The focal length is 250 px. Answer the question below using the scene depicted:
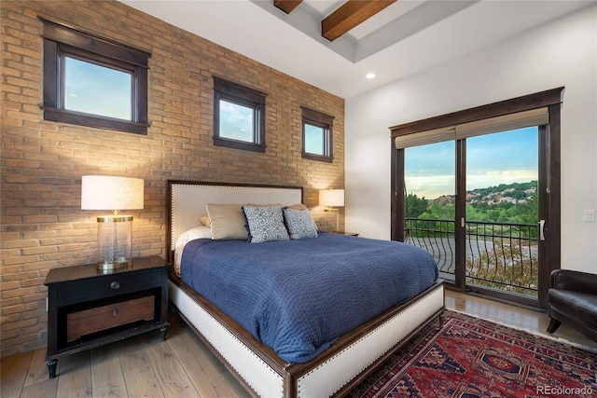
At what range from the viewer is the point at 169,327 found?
2.45m

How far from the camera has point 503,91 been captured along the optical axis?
305 cm

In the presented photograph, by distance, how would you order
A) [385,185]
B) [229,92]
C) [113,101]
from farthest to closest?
[385,185] → [229,92] → [113,101]

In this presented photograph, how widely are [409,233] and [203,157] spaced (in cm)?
330

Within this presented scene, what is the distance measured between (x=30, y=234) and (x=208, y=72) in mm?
2396

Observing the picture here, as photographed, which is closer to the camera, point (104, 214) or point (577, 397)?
point (577, 397)

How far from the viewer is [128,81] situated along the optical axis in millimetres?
2629

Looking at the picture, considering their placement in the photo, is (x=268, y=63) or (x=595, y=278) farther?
(x=268, y=63)

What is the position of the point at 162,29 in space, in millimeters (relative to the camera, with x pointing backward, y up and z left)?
(-2793, 1868, 1493)

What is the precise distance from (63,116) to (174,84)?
3.55 ft

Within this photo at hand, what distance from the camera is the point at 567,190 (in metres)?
2.64

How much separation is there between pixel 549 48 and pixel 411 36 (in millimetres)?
1439

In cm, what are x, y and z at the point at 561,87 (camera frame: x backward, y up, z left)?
(-266, 117, -276)

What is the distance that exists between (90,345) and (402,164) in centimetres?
425

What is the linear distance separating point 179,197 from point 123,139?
0.77 metres

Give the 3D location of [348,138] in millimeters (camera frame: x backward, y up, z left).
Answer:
(-4855, 1160, -954)

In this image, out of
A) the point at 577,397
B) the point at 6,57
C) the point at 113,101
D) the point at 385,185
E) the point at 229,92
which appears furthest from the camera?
the point at 385,185

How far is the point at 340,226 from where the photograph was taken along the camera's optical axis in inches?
190

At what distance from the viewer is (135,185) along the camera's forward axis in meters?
2.18

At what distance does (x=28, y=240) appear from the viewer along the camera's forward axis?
207cm

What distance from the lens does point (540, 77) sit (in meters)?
2.80

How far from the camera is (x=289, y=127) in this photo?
13.2 ft

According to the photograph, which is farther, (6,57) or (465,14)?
(465,14)
